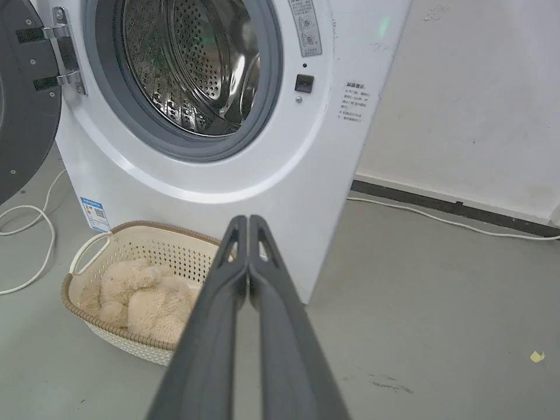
camera range to pixel (191, 153) (cm): 50.5
pixel (322, 179) observed depth (cm): 44.5
point-to-point distance pixel (442, 364)–pixel (191, 153) (cm): 66.4
camera-nearest of pixel (346, 32) and pixel (510, 270): pixel (346, 32)
depth to pixel (331, 29) (cm): 33.4
farther from camera (pixel (442, 364) vs pixel (353, 158)): pixel (442, 364)
